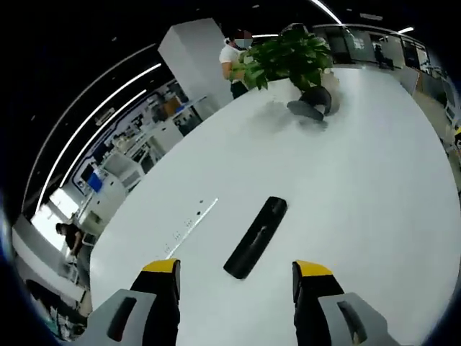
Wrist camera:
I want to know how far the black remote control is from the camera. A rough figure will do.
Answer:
About 23 centimetres from the camera.
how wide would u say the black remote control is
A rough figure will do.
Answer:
Best guess: 4 centimetres.
